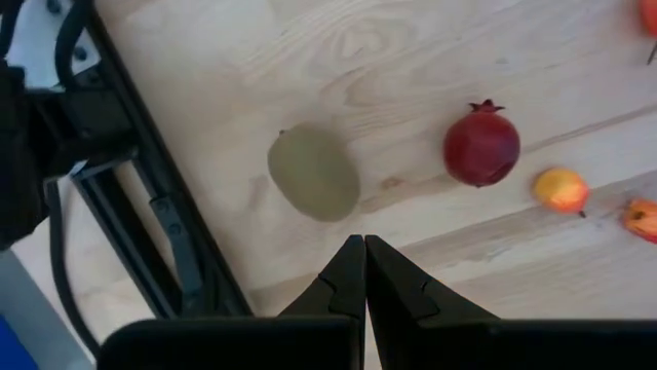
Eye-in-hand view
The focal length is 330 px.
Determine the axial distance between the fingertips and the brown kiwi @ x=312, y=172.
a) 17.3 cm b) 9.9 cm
b
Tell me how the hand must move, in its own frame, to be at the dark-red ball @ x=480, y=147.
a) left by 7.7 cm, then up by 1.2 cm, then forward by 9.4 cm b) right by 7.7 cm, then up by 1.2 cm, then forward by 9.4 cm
b
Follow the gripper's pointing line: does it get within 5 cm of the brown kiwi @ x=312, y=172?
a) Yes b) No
a
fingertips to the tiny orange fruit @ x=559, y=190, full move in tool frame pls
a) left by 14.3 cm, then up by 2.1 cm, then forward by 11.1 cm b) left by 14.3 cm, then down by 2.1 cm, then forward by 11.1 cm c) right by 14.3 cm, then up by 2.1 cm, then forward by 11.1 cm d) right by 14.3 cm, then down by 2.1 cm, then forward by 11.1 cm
d
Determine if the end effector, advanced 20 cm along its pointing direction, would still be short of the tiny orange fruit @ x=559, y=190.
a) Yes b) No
b
